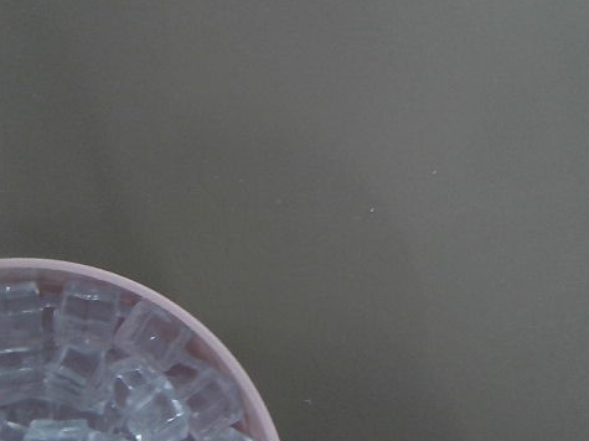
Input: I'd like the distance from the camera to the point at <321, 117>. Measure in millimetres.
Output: Looks like 322 millimetres.
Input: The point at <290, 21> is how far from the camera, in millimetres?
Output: Roughly 324 millimetres.
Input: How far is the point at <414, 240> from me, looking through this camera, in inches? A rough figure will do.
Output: The point at <414, 240> sits about 13 inches away.
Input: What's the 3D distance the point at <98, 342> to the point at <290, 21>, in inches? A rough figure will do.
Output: It comes to 8 inches.
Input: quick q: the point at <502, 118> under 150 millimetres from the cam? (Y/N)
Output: N
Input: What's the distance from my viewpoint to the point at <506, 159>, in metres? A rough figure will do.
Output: That's 0.32 metres.
